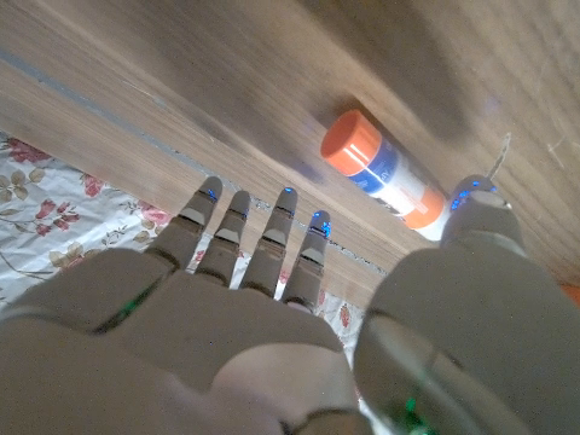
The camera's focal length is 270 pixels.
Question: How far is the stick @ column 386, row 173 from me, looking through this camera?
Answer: 14.0 centimetres

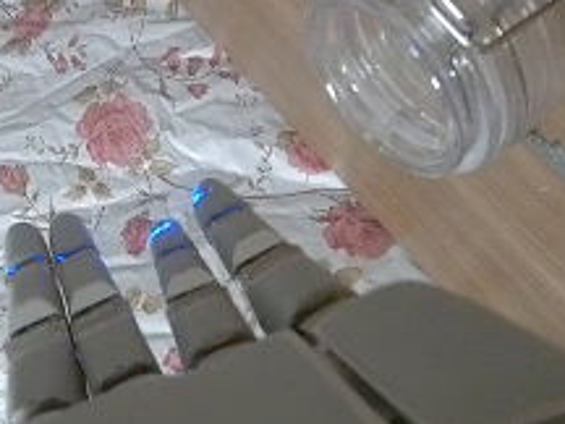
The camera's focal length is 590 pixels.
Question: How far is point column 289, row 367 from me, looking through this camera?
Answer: 7.0 centimetres

